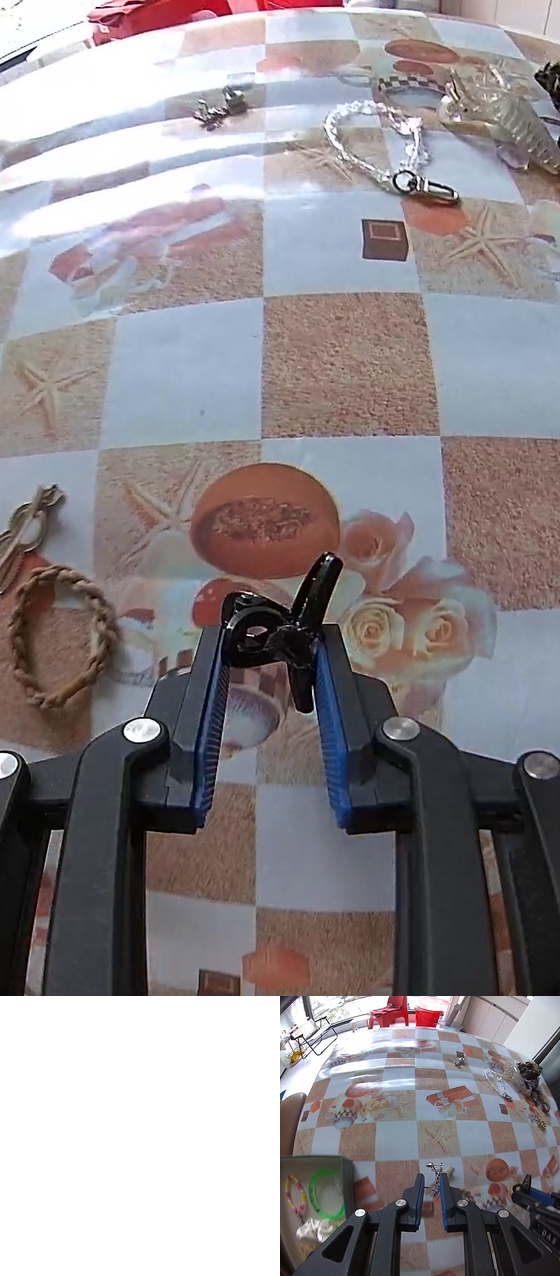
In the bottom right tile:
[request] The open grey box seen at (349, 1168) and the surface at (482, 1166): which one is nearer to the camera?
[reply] the open grey box seen at (349, 1168)
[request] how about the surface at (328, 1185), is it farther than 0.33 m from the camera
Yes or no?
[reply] no
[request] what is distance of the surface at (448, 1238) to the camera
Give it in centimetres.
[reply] roughly 15.3 cm
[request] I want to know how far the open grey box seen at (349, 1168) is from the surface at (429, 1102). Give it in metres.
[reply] roughly 0.170 m
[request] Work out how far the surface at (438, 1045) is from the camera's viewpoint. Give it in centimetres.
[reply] roughly 29.2 cm
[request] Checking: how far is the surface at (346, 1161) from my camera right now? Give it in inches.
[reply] roughly 6.4 in
